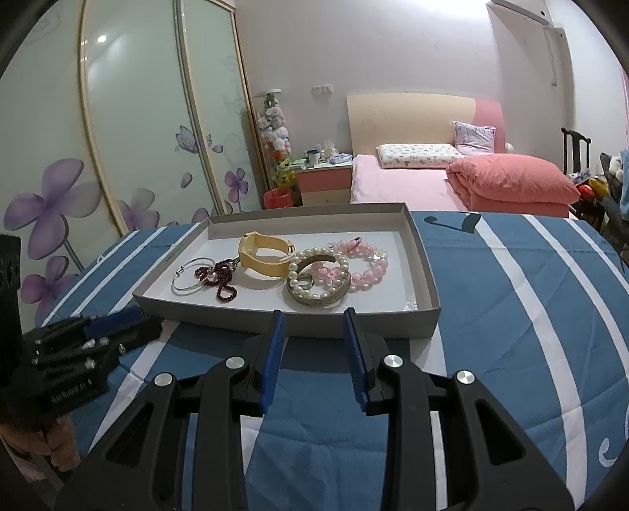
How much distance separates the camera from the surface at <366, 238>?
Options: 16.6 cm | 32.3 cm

32.3 cm

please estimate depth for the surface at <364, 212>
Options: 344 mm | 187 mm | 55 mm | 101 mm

344 mm

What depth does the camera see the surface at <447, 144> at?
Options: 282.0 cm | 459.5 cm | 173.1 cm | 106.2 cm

173.1 cm

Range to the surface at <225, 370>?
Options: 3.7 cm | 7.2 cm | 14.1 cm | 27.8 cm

7.2 cm

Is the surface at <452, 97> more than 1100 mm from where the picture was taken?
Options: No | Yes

Yes

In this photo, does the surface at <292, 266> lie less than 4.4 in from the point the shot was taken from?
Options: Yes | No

No

